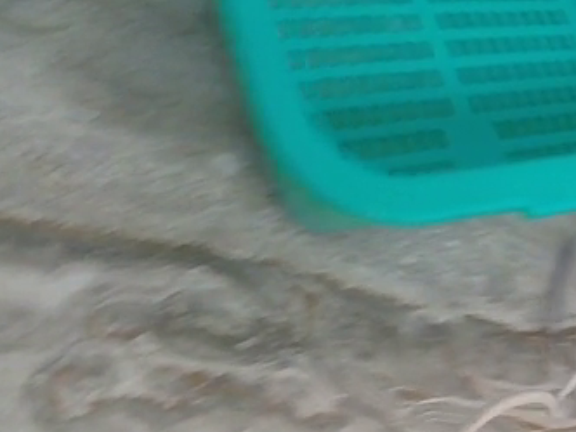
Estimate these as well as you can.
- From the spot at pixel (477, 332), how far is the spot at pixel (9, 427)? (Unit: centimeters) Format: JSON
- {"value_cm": 17.3}
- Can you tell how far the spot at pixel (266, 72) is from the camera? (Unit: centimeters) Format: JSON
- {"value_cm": 16.9}
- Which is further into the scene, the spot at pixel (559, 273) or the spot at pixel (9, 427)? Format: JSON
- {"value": "spot at pixel (559, 273)"}
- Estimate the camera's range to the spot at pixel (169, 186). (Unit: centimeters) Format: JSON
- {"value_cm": 26.6}
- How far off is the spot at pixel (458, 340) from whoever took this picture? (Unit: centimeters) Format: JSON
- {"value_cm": 26.7}
